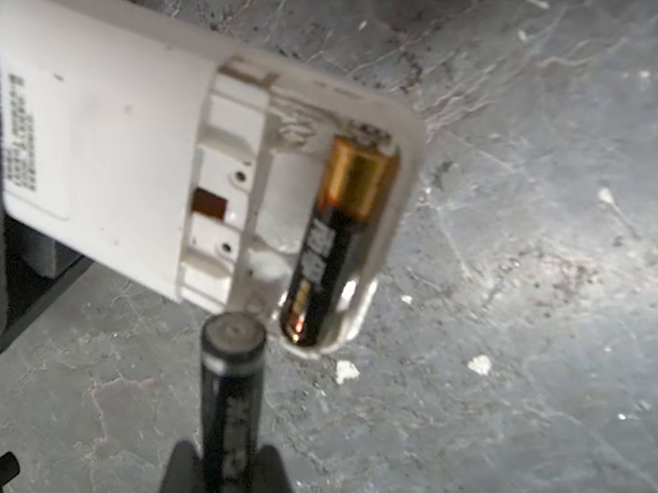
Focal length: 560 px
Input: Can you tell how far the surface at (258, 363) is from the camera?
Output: I'd estimate 3.2 inches.
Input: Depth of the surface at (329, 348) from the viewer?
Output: 4.6 inches or so.
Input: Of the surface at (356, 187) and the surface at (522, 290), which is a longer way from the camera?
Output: The surface at (522, 290), it's more distant.
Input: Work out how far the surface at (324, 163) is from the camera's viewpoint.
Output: It's roughly 3.7 inches from the lens.
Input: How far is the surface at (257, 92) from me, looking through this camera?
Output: Approximately 3.5 inches.
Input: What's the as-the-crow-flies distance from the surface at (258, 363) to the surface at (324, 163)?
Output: Around 1.3 inches.
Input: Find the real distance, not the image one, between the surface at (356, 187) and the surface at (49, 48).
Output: That's roughly 2.4 inches.
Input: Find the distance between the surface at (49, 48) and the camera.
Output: 3.6 inches.
